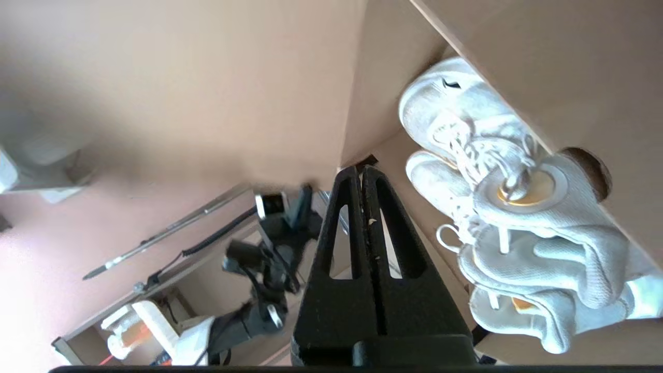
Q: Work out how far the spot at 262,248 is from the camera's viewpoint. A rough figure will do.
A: Approximately 23 inches.
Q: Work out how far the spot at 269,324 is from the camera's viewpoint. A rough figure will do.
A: Approximately 23 inches.
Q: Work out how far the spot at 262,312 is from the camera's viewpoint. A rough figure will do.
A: Approximately 23 inches.
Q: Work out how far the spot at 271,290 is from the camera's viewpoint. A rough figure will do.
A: Approximately 24 inches.
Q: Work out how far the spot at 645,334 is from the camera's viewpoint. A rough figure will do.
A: Approximately 13 inches.
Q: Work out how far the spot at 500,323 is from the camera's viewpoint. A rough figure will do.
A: Approximately 13 inches.
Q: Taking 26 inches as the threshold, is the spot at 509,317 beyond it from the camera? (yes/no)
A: No
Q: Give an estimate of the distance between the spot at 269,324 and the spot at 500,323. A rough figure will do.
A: Roughly 16 inches in a straight line.
